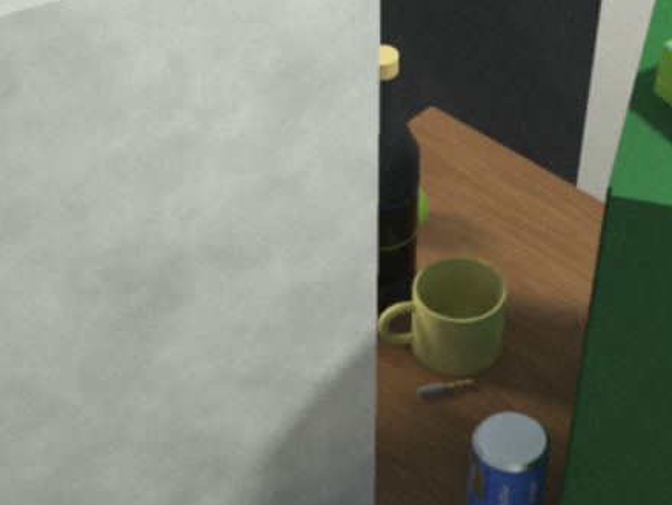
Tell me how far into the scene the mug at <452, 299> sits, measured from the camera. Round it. 5 feet
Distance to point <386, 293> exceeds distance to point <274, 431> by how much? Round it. 1 foot
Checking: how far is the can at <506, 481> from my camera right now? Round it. 4 feet
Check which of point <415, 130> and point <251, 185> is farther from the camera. point <415, 130>
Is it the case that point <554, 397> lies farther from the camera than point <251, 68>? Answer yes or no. yes
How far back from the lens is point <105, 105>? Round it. 3 feet
